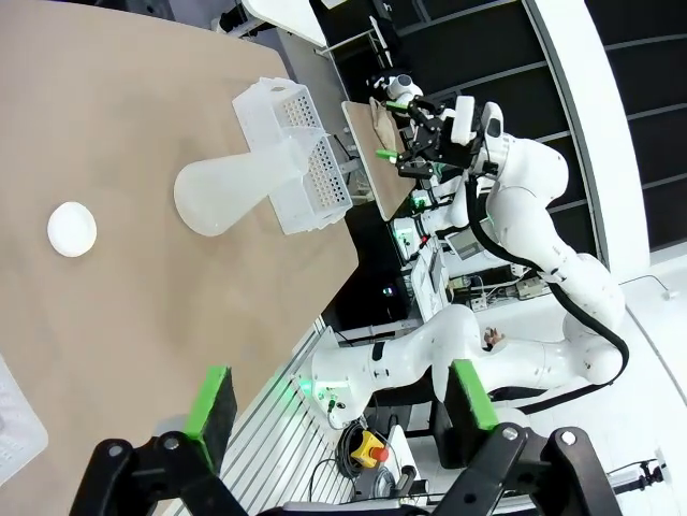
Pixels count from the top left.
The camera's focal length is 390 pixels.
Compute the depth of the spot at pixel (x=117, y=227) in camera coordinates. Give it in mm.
About 372 mm from the camera.

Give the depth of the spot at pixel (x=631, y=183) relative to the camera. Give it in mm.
It's roughly 3675 mm from the lens.

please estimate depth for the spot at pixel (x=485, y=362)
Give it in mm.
Close to 738 mm.

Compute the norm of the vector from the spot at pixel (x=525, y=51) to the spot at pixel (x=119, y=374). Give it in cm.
About 501.0 cm.

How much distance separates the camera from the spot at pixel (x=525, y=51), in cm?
About 380.7 cm from the camera.

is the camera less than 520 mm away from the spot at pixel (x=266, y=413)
no

